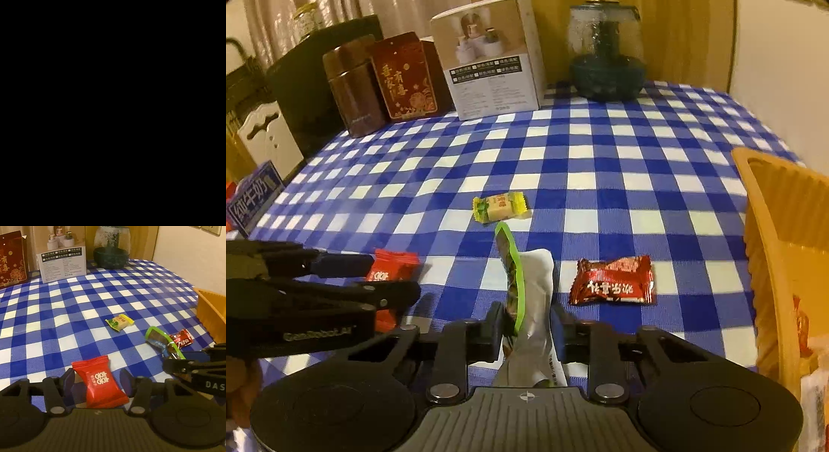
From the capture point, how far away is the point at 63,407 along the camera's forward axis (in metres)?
0.06

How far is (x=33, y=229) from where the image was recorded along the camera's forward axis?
0.21 metres

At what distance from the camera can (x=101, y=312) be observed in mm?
263

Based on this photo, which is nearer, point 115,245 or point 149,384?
point 149,384

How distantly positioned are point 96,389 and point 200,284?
539mm

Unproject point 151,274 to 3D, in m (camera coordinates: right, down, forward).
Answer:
(0.148, -0.234, 0.452)

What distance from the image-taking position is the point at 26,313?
0.24 metres

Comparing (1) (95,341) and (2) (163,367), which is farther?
(1) (95,341)

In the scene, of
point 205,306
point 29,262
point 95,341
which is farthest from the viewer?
point 29,262

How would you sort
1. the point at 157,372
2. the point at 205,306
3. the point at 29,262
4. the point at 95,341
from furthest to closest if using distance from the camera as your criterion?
the point at 29,262
the point at 205,306
the point at 95,341
the point at 157,372

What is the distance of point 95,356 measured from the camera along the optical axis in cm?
19.4

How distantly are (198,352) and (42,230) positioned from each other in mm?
408

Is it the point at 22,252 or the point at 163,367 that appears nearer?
the point at 163,367

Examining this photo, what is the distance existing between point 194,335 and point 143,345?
0.13 metres

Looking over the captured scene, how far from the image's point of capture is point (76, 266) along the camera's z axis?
0.34 meters

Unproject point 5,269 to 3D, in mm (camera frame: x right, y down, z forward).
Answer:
(-296, -199, 257)

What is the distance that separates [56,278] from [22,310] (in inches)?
6.05

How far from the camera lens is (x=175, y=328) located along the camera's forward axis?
0.856 feet

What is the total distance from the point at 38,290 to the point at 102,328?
0.704 ft

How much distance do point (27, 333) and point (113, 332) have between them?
15.0 cm

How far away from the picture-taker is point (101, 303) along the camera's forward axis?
11.19 inches

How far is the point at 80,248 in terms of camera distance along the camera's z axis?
11.95 inches

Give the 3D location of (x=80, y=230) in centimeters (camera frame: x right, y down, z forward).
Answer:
(-7.5, -27.9, 26.6)
